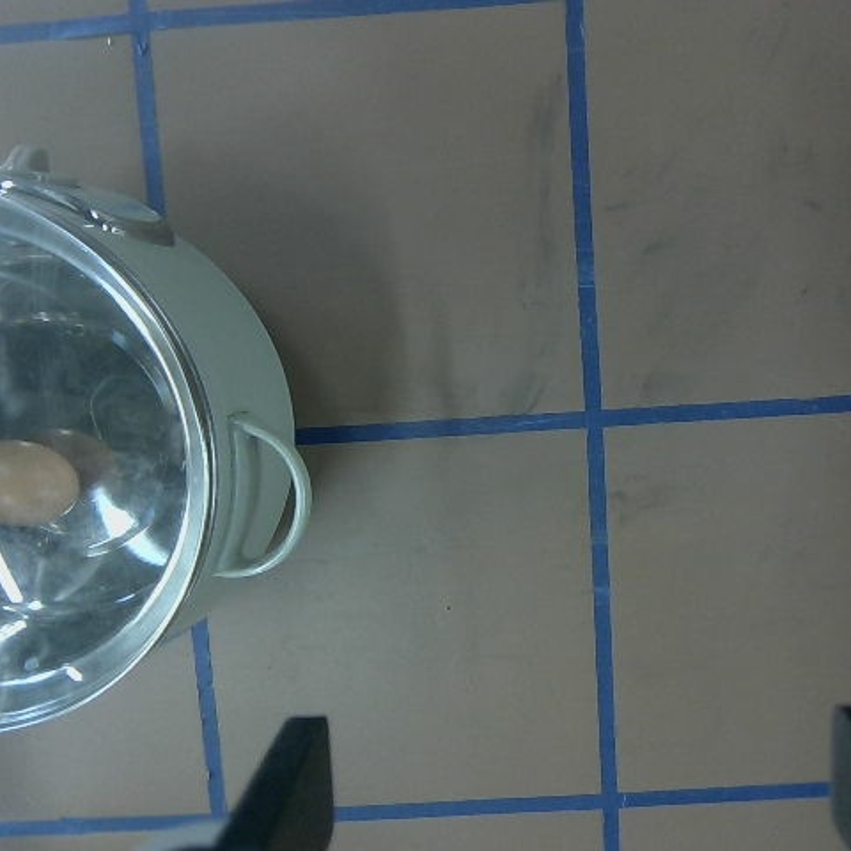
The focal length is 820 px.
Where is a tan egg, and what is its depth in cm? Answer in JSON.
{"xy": [22, 483], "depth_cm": 41.4}
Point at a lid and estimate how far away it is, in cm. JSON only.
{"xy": [73, 429], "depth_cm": 43.9}
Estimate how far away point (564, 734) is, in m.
0.497
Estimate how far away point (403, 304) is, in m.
0.468
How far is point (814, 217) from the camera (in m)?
0.459
